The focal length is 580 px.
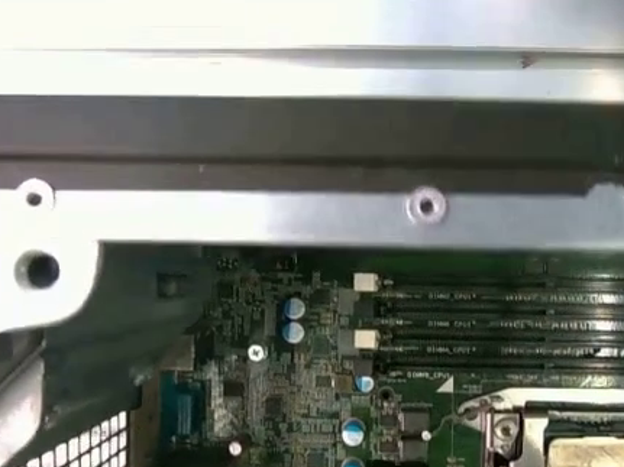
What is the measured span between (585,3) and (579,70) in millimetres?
29

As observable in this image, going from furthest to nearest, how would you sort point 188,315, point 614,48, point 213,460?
point 614,48 → point 213,460 → point 188,315

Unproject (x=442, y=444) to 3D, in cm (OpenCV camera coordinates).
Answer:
(5.0, 8.0, 21.1)

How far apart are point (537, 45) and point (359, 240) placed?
21.2cm

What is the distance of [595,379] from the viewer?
207 mm

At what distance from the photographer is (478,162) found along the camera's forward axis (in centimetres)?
7.1

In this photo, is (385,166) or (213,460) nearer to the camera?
(385,166)

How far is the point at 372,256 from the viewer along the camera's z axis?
0.714ft

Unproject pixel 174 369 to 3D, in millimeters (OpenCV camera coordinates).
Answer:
(-47, 47, 199)

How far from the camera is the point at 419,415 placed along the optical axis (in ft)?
0.688

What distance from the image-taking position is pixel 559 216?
7.0 cm

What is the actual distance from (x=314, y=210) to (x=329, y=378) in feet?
0.510

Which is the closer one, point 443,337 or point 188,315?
point 188,315

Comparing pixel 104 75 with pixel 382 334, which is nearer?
pixel 382 334

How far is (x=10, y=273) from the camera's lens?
0.255ft

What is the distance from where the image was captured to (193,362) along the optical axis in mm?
198

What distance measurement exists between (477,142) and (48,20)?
0.245 metres

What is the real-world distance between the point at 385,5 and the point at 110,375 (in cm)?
19.2

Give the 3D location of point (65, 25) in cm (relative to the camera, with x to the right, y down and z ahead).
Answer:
(-10.6, -9.0, 26.0)

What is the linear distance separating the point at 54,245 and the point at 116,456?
125mm

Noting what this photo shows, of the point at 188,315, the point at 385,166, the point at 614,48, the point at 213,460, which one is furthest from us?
the point at 614,48

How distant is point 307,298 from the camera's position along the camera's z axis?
0.722ft

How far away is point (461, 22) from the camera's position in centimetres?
24.9
